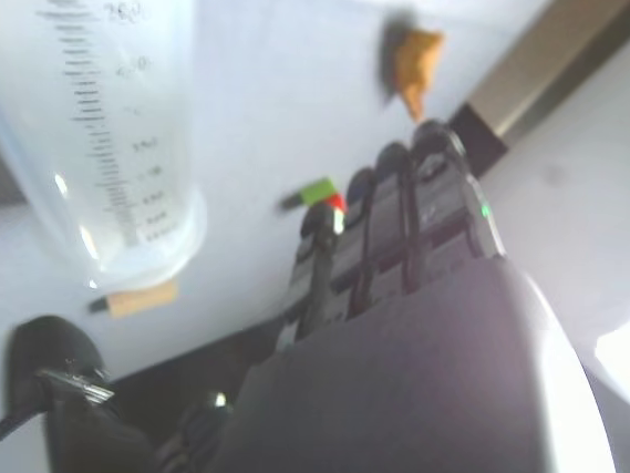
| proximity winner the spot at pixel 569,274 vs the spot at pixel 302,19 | spot at pixel 302,19 |
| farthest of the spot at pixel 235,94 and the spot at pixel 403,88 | spot at pixel 403,88 |
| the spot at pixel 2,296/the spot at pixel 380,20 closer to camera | spot at pixel 380,20 |
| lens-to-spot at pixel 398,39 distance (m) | 0.25 |
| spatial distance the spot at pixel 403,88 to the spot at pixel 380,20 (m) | 0.05 |
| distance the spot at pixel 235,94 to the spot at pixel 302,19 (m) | 0.06 |
